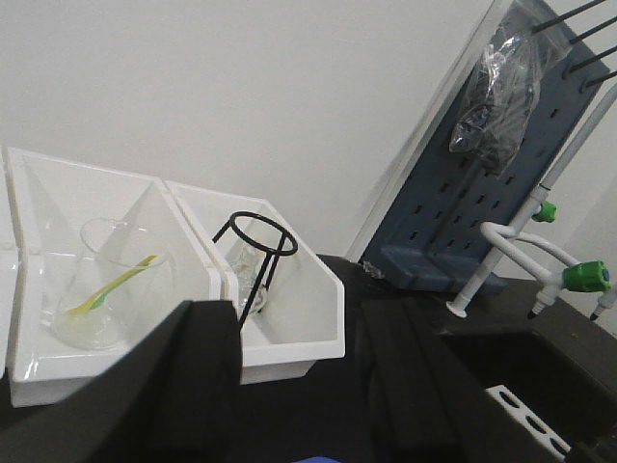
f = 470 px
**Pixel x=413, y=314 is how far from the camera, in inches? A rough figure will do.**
From the lens, pixel x=413, y=314 is about 5 in away.

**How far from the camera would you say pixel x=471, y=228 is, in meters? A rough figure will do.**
The distance from the camera to pixel x=471, y=228 is 1.05 m.

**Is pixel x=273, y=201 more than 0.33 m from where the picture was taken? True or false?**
true

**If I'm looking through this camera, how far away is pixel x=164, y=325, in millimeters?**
Along the camera's viewing axis, pixel x=164, y=325 is 107 mm out.

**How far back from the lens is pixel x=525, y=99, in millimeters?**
Relative to the camera, pixel x=525, y=99 sits at a depth of 810 mm.

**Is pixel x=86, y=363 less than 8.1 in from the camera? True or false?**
false

